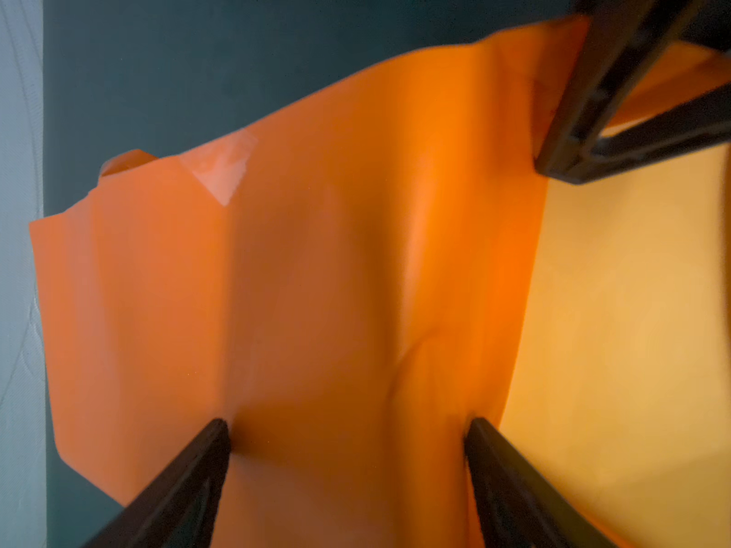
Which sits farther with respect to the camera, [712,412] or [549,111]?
[712,412]

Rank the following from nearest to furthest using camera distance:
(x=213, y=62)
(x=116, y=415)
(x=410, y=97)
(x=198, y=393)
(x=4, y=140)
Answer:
(x=410, y=97)
(x=198, y=393)
(x=116, y=415)
(x=213, y=62)
(x=4, y=140)

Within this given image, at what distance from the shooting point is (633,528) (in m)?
0.115

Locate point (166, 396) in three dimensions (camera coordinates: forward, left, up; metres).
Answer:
(0.107, 0.071, -0.041)

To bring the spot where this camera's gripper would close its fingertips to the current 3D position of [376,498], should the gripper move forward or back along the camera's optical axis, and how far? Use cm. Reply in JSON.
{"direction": "back", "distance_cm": 2.1}

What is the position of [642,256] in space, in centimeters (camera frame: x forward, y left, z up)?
(10.7, -9.1, 0.5)

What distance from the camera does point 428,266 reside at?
0.221ft

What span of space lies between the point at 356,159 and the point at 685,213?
0.353 feet

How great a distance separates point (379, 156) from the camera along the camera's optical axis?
0.067 meters

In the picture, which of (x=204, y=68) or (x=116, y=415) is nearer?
(x=116, y=415)

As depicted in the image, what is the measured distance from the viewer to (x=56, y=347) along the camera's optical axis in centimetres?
14.7

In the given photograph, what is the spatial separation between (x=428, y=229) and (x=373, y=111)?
27 mm

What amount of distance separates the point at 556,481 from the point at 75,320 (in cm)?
21.4

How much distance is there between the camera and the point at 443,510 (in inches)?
2.93

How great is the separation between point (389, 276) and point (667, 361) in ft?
0.345

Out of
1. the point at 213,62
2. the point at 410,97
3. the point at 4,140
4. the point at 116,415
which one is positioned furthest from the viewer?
the point at 4,140

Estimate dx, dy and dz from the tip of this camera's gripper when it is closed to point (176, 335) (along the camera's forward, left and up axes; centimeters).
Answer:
(0.7, 5.8, 2.8)

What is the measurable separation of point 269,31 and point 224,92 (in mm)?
45

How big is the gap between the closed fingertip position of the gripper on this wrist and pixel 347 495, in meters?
0.019

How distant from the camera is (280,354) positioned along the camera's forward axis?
0.272 feet

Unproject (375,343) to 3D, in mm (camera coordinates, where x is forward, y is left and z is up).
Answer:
(71, -2, -15)

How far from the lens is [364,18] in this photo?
0.142 meters

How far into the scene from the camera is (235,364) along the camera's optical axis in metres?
0.091

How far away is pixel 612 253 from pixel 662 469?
0.069 metres

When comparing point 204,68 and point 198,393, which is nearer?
point 198,393

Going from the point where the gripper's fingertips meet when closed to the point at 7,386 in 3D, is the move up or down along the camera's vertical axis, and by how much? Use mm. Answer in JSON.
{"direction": "down", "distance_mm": 73}

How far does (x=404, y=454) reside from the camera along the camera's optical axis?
71 millimetres
